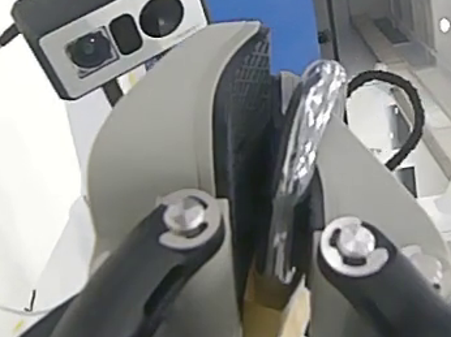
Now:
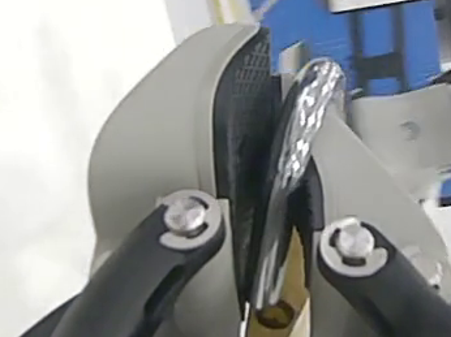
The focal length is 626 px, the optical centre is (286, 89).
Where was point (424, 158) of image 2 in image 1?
hidden
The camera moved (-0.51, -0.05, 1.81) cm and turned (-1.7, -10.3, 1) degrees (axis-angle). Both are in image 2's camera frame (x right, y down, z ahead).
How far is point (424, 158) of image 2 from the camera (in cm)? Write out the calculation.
Match in image 1: hidden, so can't triangulate
Estimated depth ≈ 29.3 cm
